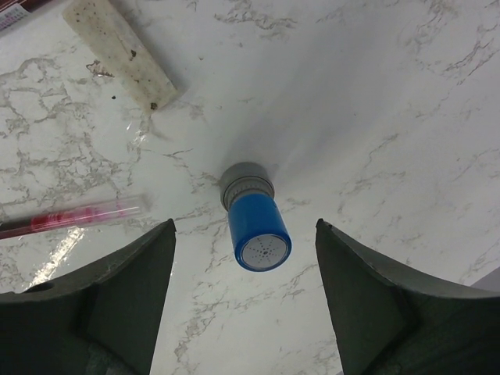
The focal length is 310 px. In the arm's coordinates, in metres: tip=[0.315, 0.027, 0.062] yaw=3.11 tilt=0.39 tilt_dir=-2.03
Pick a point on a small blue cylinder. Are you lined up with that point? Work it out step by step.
Small blue cylinder: at (259, 234)
Where the gripper would land: (244, 230)
Error right in the image ≈ 0.005 m
Error up in the image ≈ 0.006 m
Image right, in the arm's axes = (cos(yaw), sin(yaw)) = (cos(3.11), sin(3.11)) = (-1.000, 0.032)
Image up, in the arm's axes = (-sin(yaw), cos(yaw)) = (-0.032, -1.000)
Move = error right · image right + error up · image up = 0.005 · (-1.000, 0.032) + 0.006 · (-0.032, -1.000) = (-0.005, -0.006) m
Target = tip + move = (0.315, 0.027) + (-0.005, -0.006) = (0.310, 0.021) m
Length of the move = √((-0.005)² + (-0.006)²) = 0.008 m
Lined up (within 0.02 m)? 0.008 < 0.02, so yes
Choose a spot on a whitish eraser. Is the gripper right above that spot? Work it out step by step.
Whitish eraser: at (94, 19)
Where the gripper would land: (244, 230)
Error right in the image ≈ -0.057 m
Error up in the image ≈ 0.091 m
Image right, in the arm's axes = (cos(yaw), sin(yaw)) = (cos(3.11), sin(3.11)) = (-1.000, 0.032)
Image up, in the arm's axes = (-sin(yaw), cos(yaw)) = (-0.032, -1.000)
Move = error right · image right + error up · image up = -0.057 · (-1.000, 0.032) + 0.091 · (-0.032, -1.000) = (0.054, -0.093) m
Target = tip + move = (0.315, 0.027) + (0.054, -0.093) = (0.369, -0.066) m
Length of the move = √(0.054² + (-0.093)²) = 0.108 m
Lined up (within 0.02 m)? 0.108 ≥ 0.02, so no
